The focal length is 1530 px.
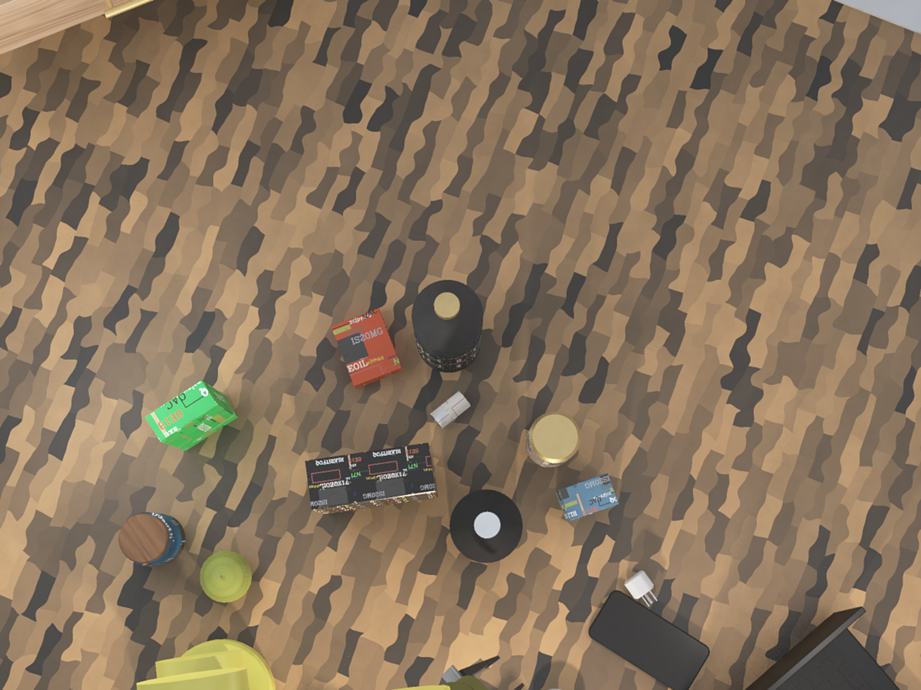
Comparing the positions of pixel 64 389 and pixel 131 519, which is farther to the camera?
pixel 64 389

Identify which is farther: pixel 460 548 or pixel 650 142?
pixel 650 142

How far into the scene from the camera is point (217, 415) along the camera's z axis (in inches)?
77.64

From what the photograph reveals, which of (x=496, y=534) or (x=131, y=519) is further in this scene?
(x=131, y=519)

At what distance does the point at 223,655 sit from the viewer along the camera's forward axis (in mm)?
1859

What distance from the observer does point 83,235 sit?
2.115 m

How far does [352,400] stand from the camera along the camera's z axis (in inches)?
82.06

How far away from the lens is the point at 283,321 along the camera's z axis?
2099 millimetres

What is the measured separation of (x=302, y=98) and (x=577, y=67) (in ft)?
1.275

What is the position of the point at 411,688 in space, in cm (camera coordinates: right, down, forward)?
(-5.1, 36.1, 160.2)

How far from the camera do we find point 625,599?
2.040 meters

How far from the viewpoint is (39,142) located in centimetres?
213.2

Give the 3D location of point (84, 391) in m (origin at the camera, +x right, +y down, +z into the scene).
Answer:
(-0.513, 0.063, 2.086)

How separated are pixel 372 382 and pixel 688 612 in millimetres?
527

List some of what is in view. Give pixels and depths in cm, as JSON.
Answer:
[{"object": "phone", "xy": [648, 642], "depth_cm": 203.3}, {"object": "charger", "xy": [640, 586], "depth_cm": 202.5}]

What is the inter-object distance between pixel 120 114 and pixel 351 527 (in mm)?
663

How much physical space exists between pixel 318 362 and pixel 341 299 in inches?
3.64

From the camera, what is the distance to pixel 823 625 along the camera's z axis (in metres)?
1.981
